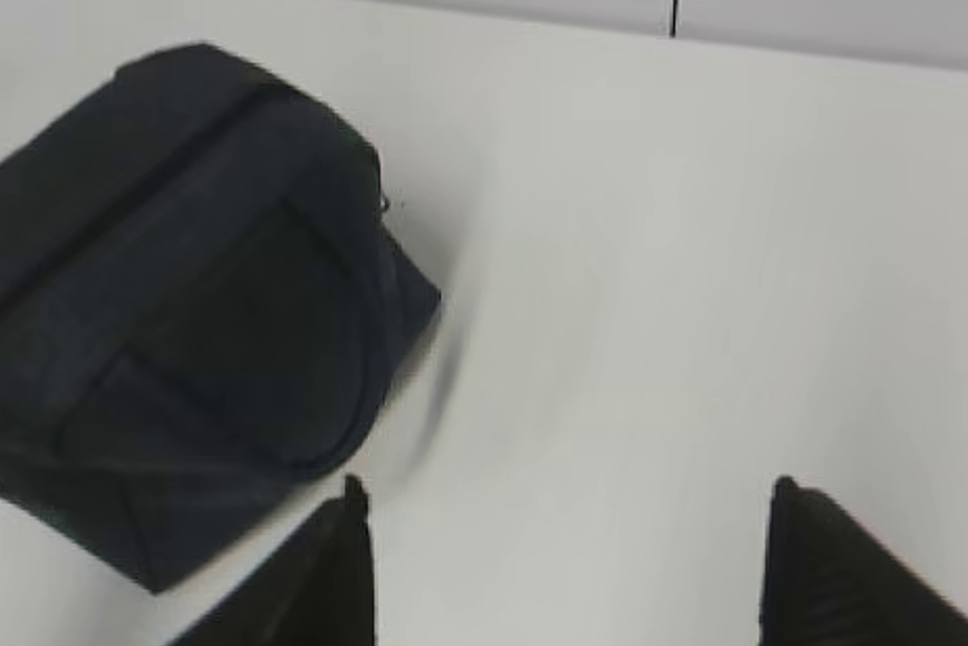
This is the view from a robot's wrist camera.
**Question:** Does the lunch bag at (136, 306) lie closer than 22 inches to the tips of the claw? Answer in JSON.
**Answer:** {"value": true}

